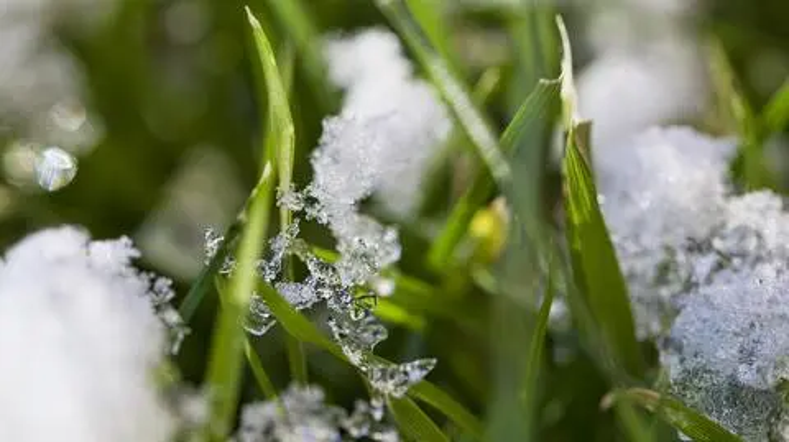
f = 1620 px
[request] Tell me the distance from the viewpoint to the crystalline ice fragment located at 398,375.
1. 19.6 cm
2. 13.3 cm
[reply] 2
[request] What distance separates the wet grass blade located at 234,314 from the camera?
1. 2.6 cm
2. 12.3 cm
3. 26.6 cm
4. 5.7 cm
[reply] 2
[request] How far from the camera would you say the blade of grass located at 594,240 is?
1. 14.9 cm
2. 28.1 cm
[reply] 1
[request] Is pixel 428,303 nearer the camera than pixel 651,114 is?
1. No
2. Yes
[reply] 2
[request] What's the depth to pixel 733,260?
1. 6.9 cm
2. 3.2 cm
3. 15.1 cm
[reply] 3
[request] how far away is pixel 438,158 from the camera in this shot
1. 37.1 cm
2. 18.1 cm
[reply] 2
